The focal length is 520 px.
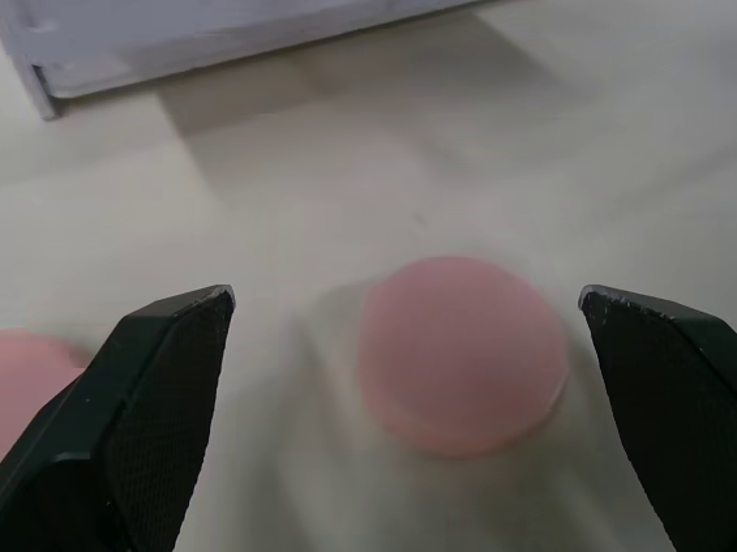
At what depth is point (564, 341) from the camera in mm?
137

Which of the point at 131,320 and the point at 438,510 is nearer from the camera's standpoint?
the point at 131,320

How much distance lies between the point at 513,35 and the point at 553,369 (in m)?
0.198

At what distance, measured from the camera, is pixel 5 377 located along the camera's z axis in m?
0.111

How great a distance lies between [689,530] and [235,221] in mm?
137

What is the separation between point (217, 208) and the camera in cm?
16.8

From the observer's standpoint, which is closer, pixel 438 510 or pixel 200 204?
pixel 438 510

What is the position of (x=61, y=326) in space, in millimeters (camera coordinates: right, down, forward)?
(-81, 13, 134)

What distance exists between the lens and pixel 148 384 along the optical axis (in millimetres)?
63

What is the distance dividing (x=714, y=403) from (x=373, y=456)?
7.2 centimetres

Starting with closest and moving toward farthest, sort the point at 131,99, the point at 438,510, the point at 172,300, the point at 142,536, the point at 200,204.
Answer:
1. the point at 142,536
2. the point at 172,300
3. the point at 438,510
4. the point at 200,204
5. the point at 131,99

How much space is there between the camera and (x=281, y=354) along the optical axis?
132 millimetres

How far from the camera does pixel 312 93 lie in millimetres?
212

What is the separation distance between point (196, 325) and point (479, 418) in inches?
2.51

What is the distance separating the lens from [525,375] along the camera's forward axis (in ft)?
0.386

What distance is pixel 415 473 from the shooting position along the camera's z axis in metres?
0.117

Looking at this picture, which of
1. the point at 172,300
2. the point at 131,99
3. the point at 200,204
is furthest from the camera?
the point at 131,99

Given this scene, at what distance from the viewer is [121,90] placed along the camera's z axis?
20.7 centimetres

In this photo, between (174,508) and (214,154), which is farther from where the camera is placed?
(214,154)

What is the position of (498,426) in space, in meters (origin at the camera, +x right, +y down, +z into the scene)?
(0.028, 0.032, 0.112)

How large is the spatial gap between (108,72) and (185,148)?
4.3 centimetres

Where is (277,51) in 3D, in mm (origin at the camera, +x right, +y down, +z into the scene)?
(-41, -102, 230)

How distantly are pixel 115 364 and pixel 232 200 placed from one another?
11.3 centimetres
